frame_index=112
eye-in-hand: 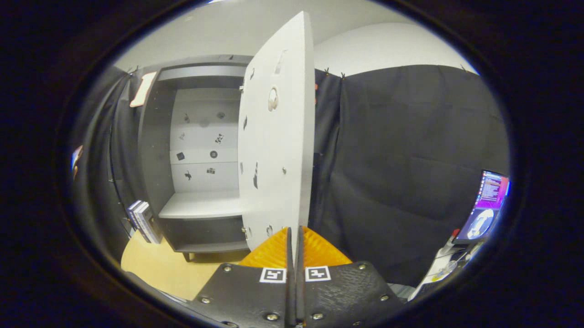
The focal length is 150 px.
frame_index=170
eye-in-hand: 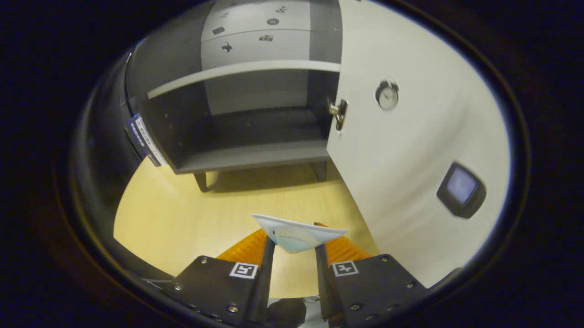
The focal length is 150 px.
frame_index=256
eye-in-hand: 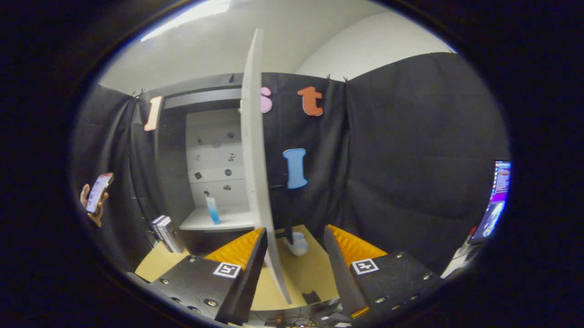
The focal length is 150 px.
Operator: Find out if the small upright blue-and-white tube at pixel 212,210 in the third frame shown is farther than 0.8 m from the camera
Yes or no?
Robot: No
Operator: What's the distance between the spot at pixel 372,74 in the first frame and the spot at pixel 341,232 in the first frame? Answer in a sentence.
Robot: A straight line from the spot at pixel 372,74 in the first frame to the spot at pixel 341,232 in the first frame would be 1.317 m long.
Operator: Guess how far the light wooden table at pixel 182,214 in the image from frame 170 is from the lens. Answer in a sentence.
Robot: The range from the camera to the light wooden table at pixel 182,214 in the image from frame 170 is 0.292 m.
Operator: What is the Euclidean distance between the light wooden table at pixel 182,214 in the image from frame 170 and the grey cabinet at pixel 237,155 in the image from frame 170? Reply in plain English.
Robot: Straight-line distance, the light wooden table at pixel 182,214 in the image from frame 170 to the grey cabinet at pixel 237,155 in the image from frame 170: 0.238 m.
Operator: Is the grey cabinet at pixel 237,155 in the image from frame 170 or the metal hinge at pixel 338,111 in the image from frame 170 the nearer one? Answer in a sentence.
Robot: Checking the grey cabinet at pixel 237,155 in the image from frame 170 against the metal hinge at pixel 338,111 in the image from frame 170, the one with less depth is the metal hinge.
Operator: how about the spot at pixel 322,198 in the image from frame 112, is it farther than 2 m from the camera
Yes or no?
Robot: No
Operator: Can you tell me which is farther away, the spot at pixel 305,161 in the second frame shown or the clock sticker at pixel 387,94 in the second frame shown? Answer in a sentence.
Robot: When the spot at pixel 305,161 in the second frame shown and the clock sticker at pixel 387,94 in the second frame shown are compared by camera distance, the farther is the spot at pixel 305,161 in the second frame shown.
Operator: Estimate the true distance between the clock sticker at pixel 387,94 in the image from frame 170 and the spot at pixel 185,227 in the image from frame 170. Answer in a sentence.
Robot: The 3D distance between the clock sticker at pixel 387,94 in the image from frame 170 and the spot at pixel 185,227 in the image from frame 170 comes to 0.472 m.
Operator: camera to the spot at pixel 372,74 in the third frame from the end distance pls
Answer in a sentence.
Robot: The range from the camera to the spot at pixel 372,74 in the third frame from the end is 0.722 m.
